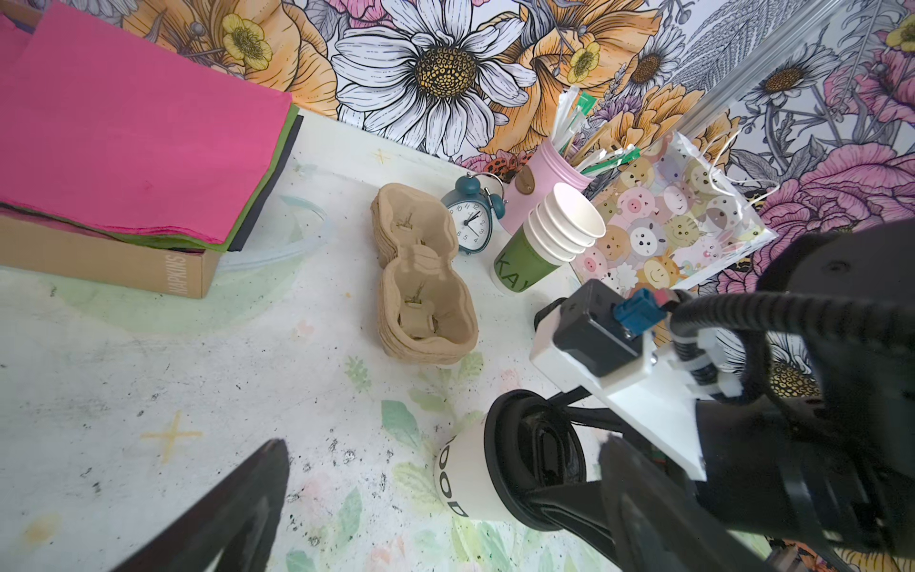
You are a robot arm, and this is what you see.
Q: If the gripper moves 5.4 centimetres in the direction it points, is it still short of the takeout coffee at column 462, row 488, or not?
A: yep
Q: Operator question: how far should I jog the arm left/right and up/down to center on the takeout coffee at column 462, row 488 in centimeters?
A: 1.6 centimetres right, 17.2 centimetres down
